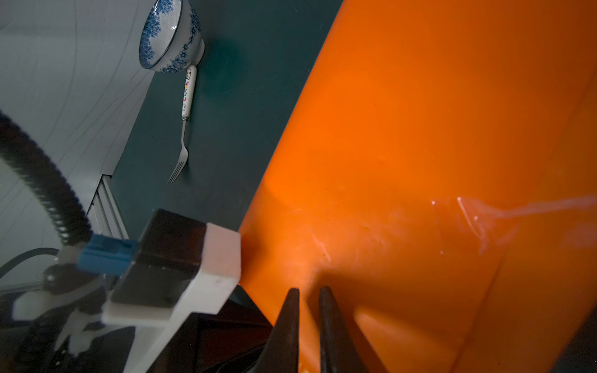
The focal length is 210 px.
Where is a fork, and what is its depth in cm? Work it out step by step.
Pixel: (191, 71)
Edge pixels: (176, 179), (195, 66)
Size in the image = √((195 − 176)² + (179 − 66)²) = 115 px
Actual size ≈ 17.2 cm
Depth = focal length × actual size / size in the image = 210 × 17.2 / 115 = 31.4 cm
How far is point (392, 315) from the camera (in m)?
0.084
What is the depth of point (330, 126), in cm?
10.4
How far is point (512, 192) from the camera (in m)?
0.067
